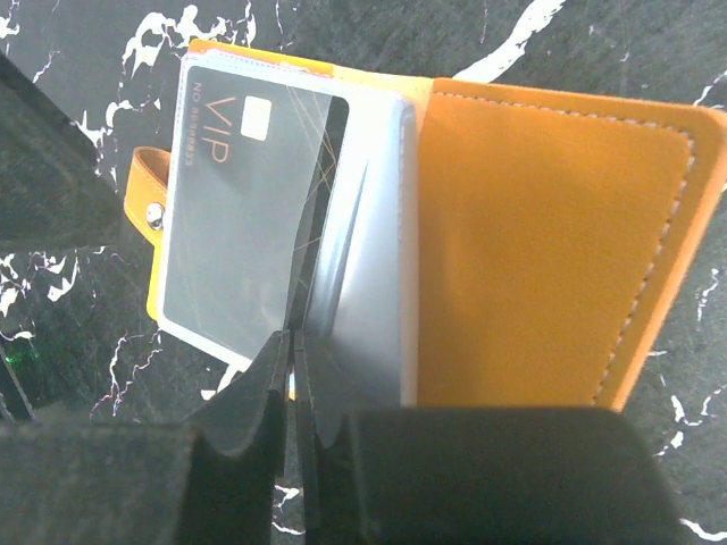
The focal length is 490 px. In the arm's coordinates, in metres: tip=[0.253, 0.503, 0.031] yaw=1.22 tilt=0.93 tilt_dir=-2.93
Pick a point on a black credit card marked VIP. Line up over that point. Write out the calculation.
Black credit card marked VIP: pixel (243, 193)
Going straight down, the gripper lands at: (311, 333)
Gap right in the image ≈ -0.014 m
Gap up in the image ≈ 0.044 m
Image right, in the arm's axes = (cos(yaw), sin(yaw)) = (cos(1.22), sin(1.22)) = (0.344, 0.939)
Image up, in the arm's axes = (-sin(yaw), cos(yaw)) = (-0.939, 0.344)
Move = gap right × image right + gap up × image up = -0.014 × (0.344, 0.939) + 0.044 × (-0.939, 0.344) = (-0.046, 0.002) m
Goal = tip + move = (0.253, 0.503) + (-0.046, 0.002) = (0.207, 0.505) m
Distance to move = √((-0.046)² + 0.002²) = 0.046 m
Lined up already (within 0.02 m)? 0.046 ≥ 0.02, so no
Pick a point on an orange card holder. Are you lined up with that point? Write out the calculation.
Orange card holder: pixel (542, 237)
Going straight down, the gripper lands at: (311, 333)
Gap right in the image ≈ 0.071 m
Gap up in the image ≈ 0.034 m
Image right, in the arm's axes = (cos(yaw), sin(yaw)) = (cos(1.22), sin(1.22)) = (0.344, 0.939)
Image up, in the arm's axes = (-sin(yaw), cos(yaw)) = (-0.939, 0.344)
Move = gap right × image right + gap up × image up = 0.071 × (0.344, 0.939) + 0.034 × (-0.939, 0.344) = (-0.008, 0.078) m
Goal = tip + move = (0.253, 0.503) + (-0.008, 0.078) = (0.245, 0.581) m
Distance to move = √((-0.008)² + 0.078²) = 0.078 m
Lined up (within 0.02 m)? 0.078 ≥ 0.02, so no
